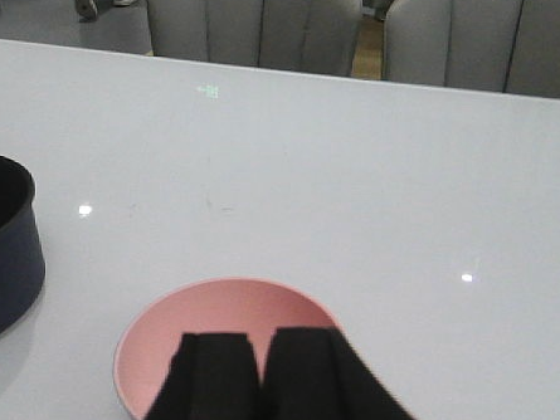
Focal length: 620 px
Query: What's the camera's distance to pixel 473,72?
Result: Maybe 126.8cm.
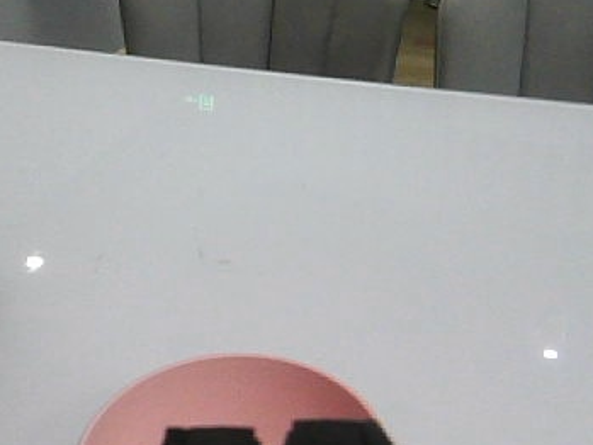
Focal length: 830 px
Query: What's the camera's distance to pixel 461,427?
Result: Maybe 45.5cm.
